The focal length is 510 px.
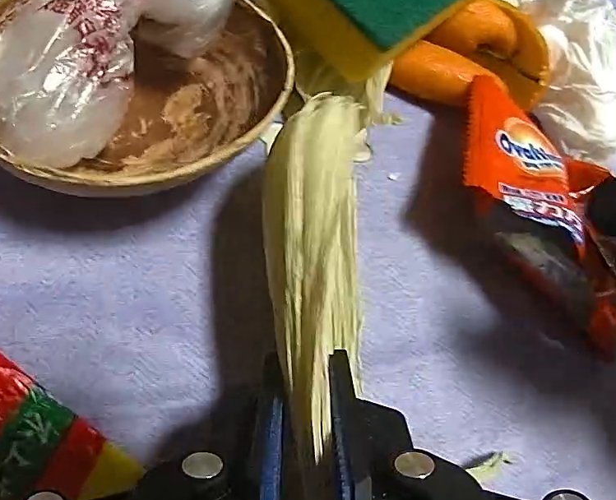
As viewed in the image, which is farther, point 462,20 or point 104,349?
point 462,20

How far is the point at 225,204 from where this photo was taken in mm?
156

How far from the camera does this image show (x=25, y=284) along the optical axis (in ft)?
0.42

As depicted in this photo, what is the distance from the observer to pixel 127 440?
0.12 meters

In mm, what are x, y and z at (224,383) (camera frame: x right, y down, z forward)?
(-23, 37, 135)

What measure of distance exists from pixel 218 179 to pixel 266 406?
83 millimetres

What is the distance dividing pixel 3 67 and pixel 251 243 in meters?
0.09

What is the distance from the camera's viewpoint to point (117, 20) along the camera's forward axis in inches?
4.74

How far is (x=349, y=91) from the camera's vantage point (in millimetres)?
159

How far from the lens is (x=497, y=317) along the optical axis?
168 millimetres

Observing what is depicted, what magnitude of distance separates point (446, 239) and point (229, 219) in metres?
0.08

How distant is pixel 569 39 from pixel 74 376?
22.8cm

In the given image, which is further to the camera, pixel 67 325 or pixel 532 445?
pixel 532 445

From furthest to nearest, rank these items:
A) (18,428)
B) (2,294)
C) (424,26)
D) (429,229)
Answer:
(429,229) > (424,26) > (2,294) > (18,428)

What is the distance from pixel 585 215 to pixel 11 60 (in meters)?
0.19

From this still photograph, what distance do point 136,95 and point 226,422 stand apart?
0.337ft

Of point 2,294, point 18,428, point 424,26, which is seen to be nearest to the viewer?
point 18,428

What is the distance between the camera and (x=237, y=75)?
0.15 metres

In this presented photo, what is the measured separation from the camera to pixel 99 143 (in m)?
0.12

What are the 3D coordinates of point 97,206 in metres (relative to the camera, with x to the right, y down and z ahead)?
(-0.064, -0.013, 0.144)

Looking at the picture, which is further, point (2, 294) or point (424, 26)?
point (424, 26)

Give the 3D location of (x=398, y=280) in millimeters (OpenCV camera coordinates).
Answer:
(29, 10, 163)

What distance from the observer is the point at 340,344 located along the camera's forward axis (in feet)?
0.38
